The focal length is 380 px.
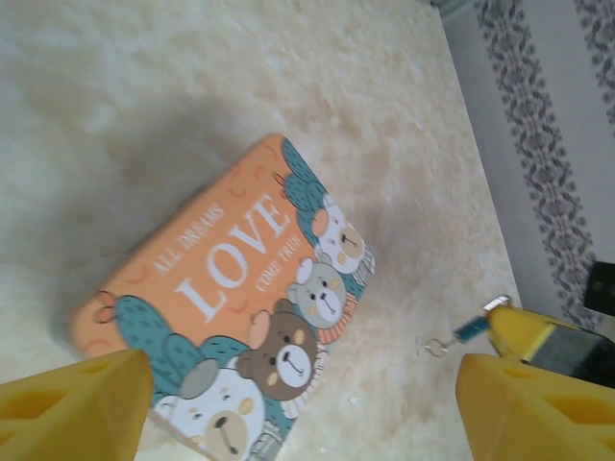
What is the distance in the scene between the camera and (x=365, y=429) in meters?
0.350

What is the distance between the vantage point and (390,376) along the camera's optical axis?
38.7 cm

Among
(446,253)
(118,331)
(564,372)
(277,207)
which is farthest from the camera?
(446,253)

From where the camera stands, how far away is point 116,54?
0.875 ft

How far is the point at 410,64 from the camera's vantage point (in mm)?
551

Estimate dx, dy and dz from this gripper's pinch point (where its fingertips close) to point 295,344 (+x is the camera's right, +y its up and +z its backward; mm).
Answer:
(-4, -33, -135)

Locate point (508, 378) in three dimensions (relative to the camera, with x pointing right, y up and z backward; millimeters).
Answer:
(42, -29, -76)

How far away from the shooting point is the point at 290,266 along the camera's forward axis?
0.238 metres

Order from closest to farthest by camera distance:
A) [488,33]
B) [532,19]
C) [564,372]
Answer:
[564,372] → [532,19] → [488,33]

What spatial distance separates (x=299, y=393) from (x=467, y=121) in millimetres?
583

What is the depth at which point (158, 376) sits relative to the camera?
174 mm

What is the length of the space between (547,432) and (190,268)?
16.5 cm

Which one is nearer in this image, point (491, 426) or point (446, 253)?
point (491, 426)

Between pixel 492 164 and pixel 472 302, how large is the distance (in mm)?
304

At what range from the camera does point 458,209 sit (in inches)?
21.93

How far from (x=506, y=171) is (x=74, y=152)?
0.685m

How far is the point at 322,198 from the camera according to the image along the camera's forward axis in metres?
0.268

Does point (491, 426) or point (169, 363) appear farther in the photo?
point (169, 363)

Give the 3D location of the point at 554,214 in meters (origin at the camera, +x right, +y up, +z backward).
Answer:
(0.434, 0.032, -0.640)

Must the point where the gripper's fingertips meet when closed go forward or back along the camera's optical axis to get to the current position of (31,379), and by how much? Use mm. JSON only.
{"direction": "back", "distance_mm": 20}

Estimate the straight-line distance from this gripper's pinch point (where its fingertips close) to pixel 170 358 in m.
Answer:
0.109

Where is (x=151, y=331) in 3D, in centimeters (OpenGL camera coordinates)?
(-7.0, -4.6, -17.6)

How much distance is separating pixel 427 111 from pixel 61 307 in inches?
20.40

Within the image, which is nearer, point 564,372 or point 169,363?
point 169,363

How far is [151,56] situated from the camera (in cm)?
28.4

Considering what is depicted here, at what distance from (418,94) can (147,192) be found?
0.435 m

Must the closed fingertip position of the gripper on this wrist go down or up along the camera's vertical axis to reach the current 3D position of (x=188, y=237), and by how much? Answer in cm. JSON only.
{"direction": "up", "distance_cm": 3.2}
